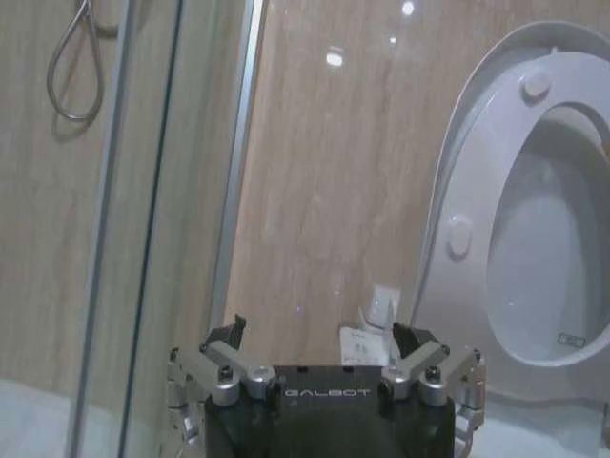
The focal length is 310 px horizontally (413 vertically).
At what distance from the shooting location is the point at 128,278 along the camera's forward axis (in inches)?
17.54

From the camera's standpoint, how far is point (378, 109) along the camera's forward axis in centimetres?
76.4

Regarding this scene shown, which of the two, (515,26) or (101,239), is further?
(515,26)

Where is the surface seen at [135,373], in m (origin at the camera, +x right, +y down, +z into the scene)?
(-0.258, 0.159, 0.470)

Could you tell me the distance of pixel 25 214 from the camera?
85.7 cm

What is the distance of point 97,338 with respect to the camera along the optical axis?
1.349ft

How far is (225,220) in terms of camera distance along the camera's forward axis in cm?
74.8

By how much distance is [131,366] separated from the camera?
18.04 inches

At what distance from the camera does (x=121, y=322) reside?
1.444 ft

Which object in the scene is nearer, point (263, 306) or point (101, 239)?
point (101, 239)

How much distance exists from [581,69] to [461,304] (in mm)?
310

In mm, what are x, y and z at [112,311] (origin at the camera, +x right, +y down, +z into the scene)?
(-267, 81, 429)

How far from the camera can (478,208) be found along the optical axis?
1.542ft

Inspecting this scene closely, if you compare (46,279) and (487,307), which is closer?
(487,307)

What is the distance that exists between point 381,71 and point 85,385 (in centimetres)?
74.7

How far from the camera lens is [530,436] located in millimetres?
504

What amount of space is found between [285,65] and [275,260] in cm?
36.7

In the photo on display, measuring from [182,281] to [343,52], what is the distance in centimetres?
55.3

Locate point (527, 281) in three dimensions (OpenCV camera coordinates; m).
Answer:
(0.372, 0.061, 0.512)

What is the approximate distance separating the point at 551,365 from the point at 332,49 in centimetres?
65.9

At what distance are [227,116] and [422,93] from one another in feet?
1.56
